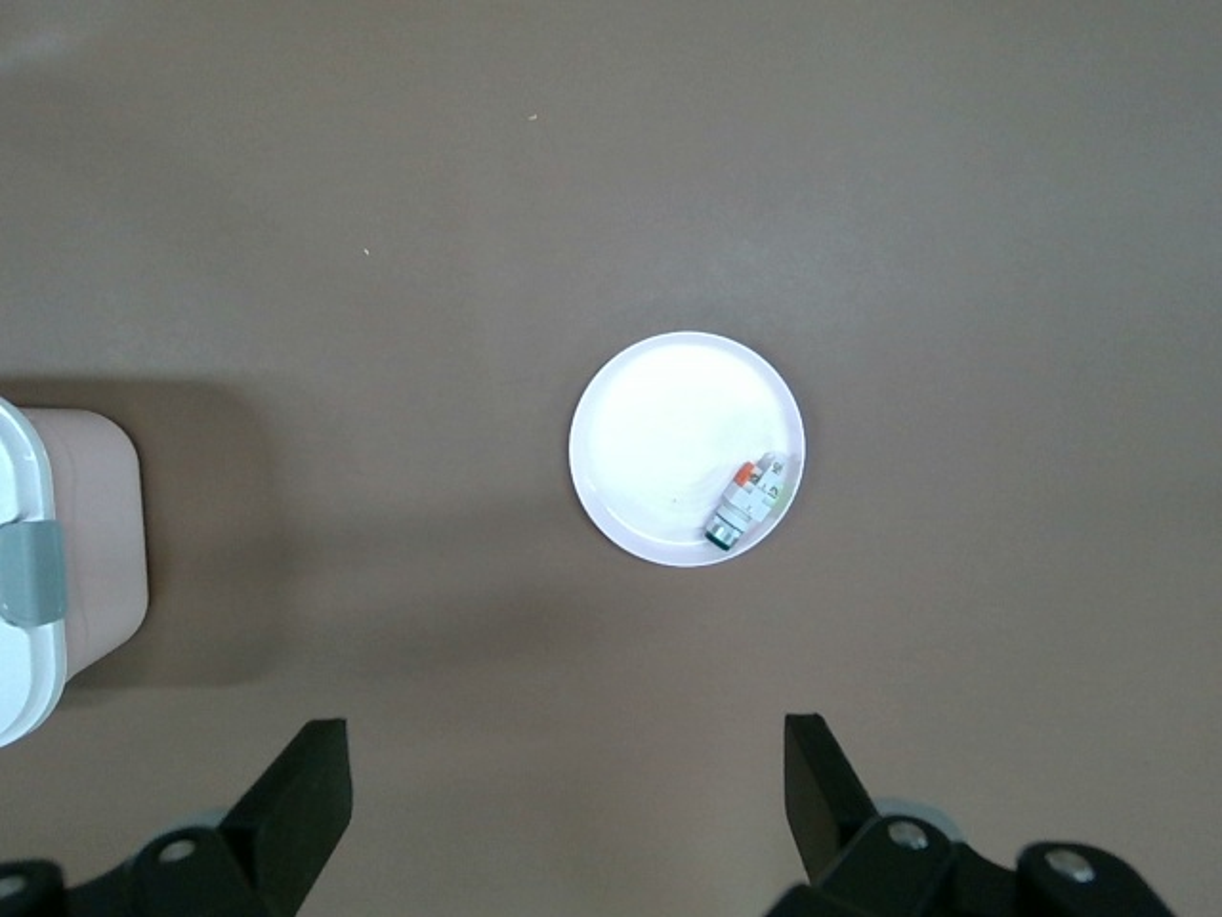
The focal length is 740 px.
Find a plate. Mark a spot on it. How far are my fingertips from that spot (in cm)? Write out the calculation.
Where the fingertips would meet: at (566, 730), depth ≈ 16.4 cm
Plate: at (690, 405), depth ≈ 59.2 cm
Ahead = object depth - fingertip depth = 59.2 - 16.4 = 42.8 cm
Right of the fingertips ≈ 7.1 cm
Down from the fingertips ≈ -10.4 cm
Straight-line distance = √(ahead² + right² + down²) = √(42.8² + 7.1² + (-10.4)²) = 44.6 cm
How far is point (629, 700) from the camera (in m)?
0.62
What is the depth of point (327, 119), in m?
0.57
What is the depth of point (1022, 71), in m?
0.57
